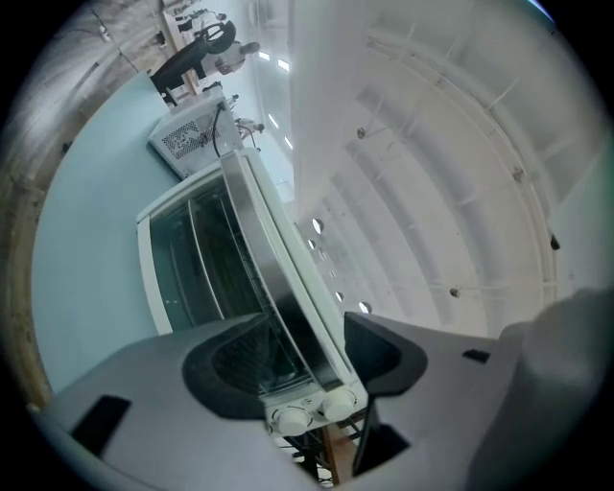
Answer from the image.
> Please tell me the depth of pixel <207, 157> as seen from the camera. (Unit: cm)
approx. 33.4 centimetres
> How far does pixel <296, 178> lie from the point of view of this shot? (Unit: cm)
approx. 400.1 centimetres
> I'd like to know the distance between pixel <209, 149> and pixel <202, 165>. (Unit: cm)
approx. 5.4 centimetres
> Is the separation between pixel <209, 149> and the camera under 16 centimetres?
no
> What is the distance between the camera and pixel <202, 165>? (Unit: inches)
approx. 13.5 inches
